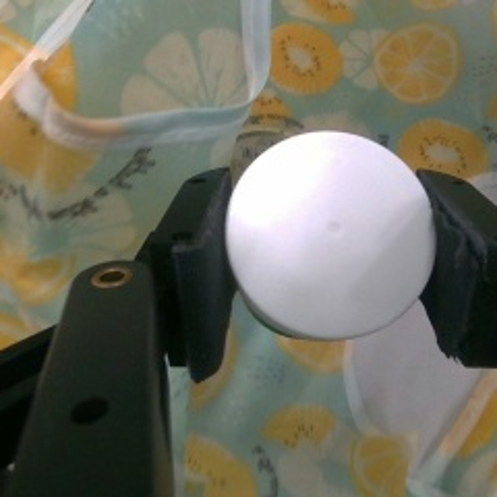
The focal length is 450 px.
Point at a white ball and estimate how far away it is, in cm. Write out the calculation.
Position in the image: (330, 230)
Edges: (226, 236), (433, 236)
Size in pixels = 433 - 226 = 207 px
Real size: about 3.8 cm
Distance = focal length * real size / size in pixels = 450 * 3.8 / 207 = 8.3 cm
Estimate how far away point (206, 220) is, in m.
0.08
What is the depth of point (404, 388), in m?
0.20
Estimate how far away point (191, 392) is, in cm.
19.3
